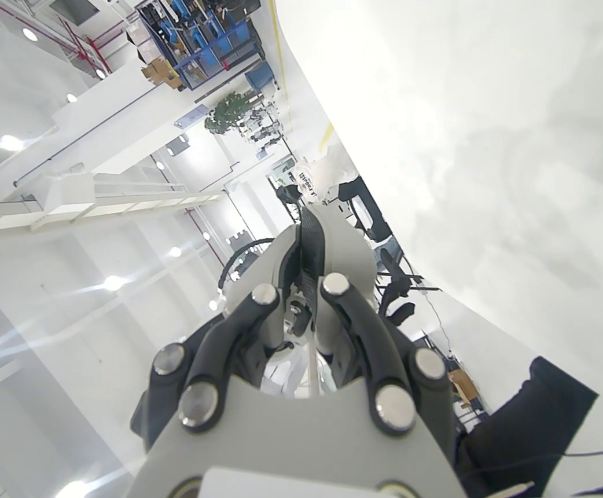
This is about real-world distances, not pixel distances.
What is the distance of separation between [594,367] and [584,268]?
0.333 ft

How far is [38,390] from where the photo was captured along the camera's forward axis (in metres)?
3.660

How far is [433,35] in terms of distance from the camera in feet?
0.510

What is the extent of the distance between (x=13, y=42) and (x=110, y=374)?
5730 millimetres

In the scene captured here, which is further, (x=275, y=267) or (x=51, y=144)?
(x=51, y=144)

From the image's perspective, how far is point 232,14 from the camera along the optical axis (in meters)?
3.018

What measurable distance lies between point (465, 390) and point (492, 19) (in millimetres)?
4525

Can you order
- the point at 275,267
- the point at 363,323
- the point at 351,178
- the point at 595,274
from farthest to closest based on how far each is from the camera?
1. the point at 351,178
2. the point at 595,274
3. the point at 275,267
4. the point at 363,323

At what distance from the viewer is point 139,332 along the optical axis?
15.600 ft

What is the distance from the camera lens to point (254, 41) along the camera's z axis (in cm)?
390.7

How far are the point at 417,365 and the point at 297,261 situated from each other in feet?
0.204

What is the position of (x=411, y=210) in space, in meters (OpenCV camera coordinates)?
(0.160, -0.059, 0.373)

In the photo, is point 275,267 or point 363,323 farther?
point 275,267

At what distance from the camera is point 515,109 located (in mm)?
135

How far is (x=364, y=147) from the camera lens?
40.7 centimetres

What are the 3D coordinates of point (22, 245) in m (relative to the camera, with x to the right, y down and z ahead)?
(-4.316, -0.076, 3.973)

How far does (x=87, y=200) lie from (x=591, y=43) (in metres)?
5.372

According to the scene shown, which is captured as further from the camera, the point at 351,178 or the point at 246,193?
the point at 246,193

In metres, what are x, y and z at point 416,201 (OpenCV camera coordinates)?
(0.151, -0.065, 0.334)

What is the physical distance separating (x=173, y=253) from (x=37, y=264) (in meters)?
2.200

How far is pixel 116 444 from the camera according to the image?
13.026ft

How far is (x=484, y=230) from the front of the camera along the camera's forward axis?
23.0 centimetres

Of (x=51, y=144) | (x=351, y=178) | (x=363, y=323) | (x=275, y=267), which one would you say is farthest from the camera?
(x=51, y=144)
